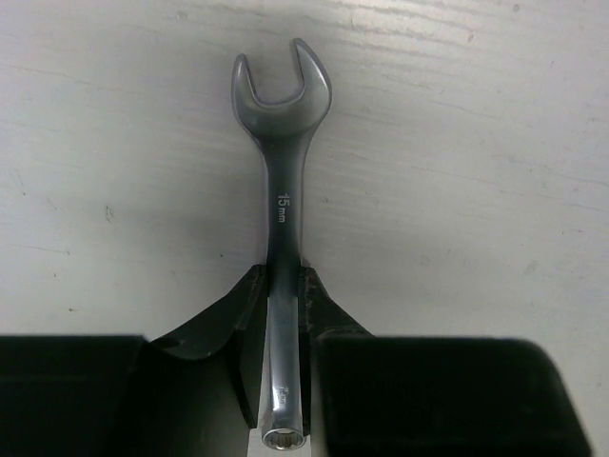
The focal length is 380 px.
### The spot at (115, 73) — depth, in millimetres? Number only.
114

### Is it the spot at (271, 256) or the spot at (218, 92) that's farther from the camera?
spot at (271, 256)

### Has the spot at (305, 284) got more than 260 millimetres of space between it and the camera? Reply YES or NO.
NO

### Please determine how far apart the spot at (122, 311) and the spot at (64, 200) are. (Unit: millimetres) Number only.
52

